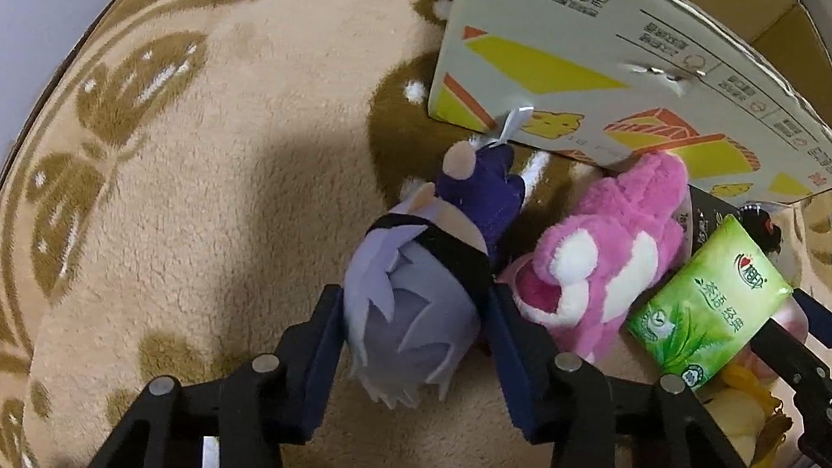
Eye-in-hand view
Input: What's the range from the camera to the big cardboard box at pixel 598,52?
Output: approx. 9.5 cm
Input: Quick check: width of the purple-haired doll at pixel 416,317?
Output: approx. 4.3 cm
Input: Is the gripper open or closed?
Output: The gripper is open, with its two fingers spread apart on either side of a doll's head.
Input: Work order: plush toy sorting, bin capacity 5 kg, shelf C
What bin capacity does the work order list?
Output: 5 kg
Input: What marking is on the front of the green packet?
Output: Green leaves and Chinese characters
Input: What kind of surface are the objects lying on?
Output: They are lying on a soft, fuzzy beige blanket or cloth.
